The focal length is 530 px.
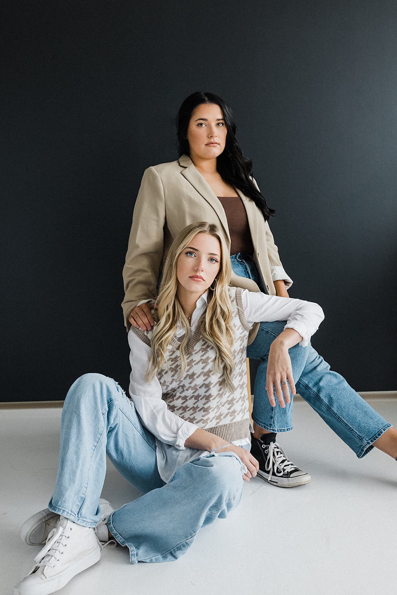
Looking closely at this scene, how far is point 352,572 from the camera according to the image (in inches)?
45.8

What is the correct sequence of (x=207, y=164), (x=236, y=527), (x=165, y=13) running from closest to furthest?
1. (x=236, y=527)
2. (x=207, y=164)
3. (x=165, y=13)

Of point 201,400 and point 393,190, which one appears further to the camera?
point 393,190

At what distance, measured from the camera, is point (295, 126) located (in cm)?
242

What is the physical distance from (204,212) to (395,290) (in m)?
1.19

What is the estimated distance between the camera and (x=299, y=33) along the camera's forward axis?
2.38 m

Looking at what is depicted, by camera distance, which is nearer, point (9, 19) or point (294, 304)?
point (294, 304)

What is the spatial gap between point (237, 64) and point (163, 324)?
1.46 meters

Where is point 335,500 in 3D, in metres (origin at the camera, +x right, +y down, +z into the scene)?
(0.39, 0.58, 1.51)

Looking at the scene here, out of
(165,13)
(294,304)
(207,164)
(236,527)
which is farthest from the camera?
(165,13)

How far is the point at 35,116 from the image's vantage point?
2.33 metres

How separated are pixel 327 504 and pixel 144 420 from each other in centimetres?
58

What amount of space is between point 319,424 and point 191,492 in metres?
1.16

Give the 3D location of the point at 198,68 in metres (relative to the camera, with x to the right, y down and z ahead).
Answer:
(0.00, -1.02, 2.36)

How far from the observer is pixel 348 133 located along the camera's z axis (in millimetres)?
2443

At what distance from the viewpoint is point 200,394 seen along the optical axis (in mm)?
1465

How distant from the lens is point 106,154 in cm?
236

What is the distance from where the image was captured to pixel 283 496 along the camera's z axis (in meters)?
1.55

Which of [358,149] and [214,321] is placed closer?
[214,321]

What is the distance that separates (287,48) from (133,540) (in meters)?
2.12

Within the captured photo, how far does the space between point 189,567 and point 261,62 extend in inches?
81.4

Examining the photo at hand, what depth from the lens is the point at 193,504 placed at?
1.18 meters

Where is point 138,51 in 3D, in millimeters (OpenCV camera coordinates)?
(-266, -1088, 2338)
